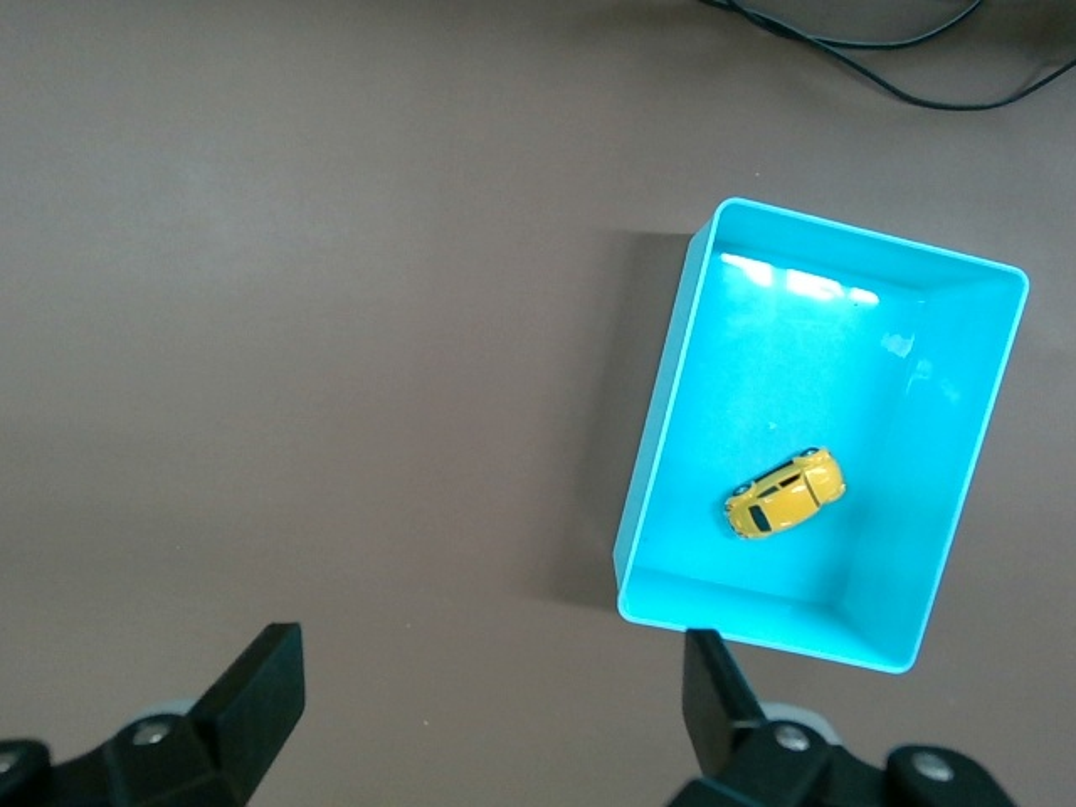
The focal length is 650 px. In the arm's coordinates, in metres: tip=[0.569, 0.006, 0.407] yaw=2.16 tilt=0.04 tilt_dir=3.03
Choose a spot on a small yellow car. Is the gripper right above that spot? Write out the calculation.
Small yellow car: at (775, 503)
Going straight down, the gripper lands at: (514, 432)
Error right in the image ≈ 0.224 m
Error up in the image ≈ -0.059 m
Image right, in the arm's axes = (cos(yaw), sin(yaw)) = (cos(2.16), sin(2.16)) = (-0.556, 0.831)
Image up, in the arm's axes = (-sin(yaw), cos(yaw)) = (-0.831, -0.556)
Move = error right × image right + error up × image up = 0.224 × (-0.556, 0.831) + (-0.059) × (-0.831, -0.556) = (-0.076, 0.219) m
Goal = tip + move = (0.569, 0.006) + (-0.076, 0.219) = (0.493, 0.225) m
Distance to move = √((-0.076)² + 0.219²) = 0.232 m
Lined up (within 0.02 m)? 0.232 ≥ 0.02, so no
